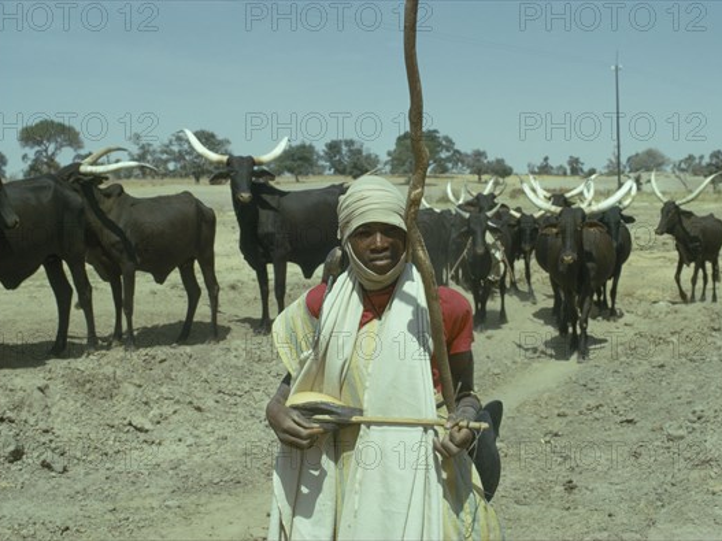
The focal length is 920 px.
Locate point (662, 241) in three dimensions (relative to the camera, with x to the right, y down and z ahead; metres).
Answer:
(8.99, -0.86, 27.28)

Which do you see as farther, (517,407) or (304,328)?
(517,407)

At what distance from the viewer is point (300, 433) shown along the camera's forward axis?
3061 millimetres

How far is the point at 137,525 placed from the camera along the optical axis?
6506 millimetres

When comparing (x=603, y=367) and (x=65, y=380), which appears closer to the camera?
(x=65, y=380)

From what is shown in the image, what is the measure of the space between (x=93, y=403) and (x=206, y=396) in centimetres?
108

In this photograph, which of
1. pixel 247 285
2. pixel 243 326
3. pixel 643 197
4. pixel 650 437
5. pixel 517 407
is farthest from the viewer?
pixel 643 197

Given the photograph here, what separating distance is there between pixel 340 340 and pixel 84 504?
4.47 metres

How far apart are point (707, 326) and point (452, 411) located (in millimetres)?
10635

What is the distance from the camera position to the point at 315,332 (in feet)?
10.5

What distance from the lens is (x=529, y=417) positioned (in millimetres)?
9358

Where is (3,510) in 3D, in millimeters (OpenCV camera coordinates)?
(-2579, 1729, 6694)

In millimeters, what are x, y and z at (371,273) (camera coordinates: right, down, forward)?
(37, 9, 3105)

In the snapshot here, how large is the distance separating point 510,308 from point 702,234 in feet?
11.9

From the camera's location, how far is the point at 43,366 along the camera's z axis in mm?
8883

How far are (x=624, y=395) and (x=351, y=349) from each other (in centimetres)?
721

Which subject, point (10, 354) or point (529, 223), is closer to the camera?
point (10, 354)

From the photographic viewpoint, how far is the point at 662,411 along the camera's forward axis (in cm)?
883

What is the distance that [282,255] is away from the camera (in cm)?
1138

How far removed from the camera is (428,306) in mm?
3121

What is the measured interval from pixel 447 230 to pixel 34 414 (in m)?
8.09

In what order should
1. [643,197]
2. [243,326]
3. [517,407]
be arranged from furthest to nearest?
[643,197]
[243,326]
[517,407]

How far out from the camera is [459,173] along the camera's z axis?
64.9 meters
